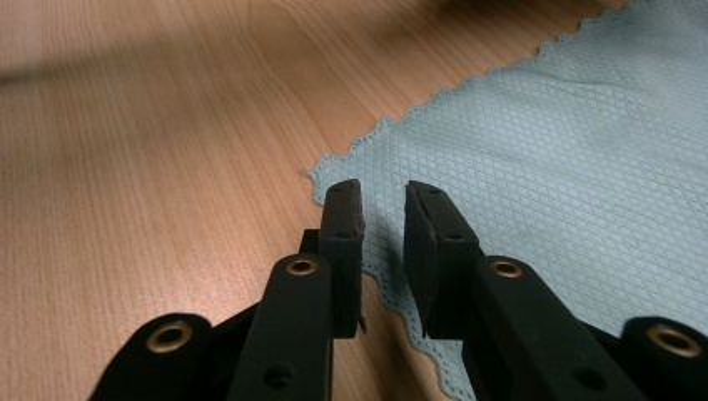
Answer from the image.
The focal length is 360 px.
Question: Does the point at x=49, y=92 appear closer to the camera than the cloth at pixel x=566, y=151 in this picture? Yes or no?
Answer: no

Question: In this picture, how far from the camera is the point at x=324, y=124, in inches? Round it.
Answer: 6 inches

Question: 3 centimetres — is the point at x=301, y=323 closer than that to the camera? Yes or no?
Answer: no

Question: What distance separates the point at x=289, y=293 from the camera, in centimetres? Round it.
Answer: 6 centimetres

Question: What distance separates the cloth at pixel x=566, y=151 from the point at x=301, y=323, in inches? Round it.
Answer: 5 inches

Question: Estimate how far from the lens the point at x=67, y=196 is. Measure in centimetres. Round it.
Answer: 13 centimetres

